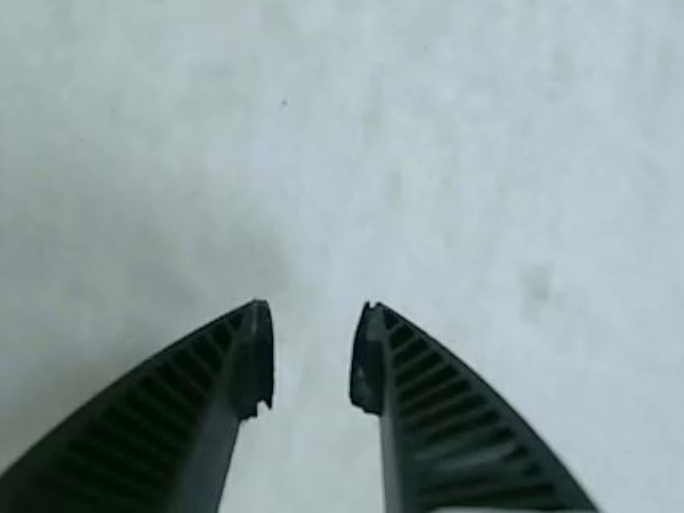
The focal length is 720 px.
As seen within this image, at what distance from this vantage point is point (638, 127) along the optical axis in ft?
0.691

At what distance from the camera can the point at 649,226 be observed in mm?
214

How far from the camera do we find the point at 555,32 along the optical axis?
0.200 m

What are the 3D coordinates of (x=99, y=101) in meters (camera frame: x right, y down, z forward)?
(-0.054, -0.034, 0.156)

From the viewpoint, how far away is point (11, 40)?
0.149m

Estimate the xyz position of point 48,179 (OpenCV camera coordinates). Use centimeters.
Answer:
(-6.3, -1.7, 15.3)

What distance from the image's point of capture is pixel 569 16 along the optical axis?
7.93 inches

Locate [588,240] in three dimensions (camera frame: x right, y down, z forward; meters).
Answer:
(0.069, -0.005, 0.207)

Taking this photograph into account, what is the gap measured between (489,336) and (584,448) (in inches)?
1.76

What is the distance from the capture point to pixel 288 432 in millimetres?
179

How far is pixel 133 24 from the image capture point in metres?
0.158

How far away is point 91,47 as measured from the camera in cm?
15.5

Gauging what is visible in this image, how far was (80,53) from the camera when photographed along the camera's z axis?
0.505ft
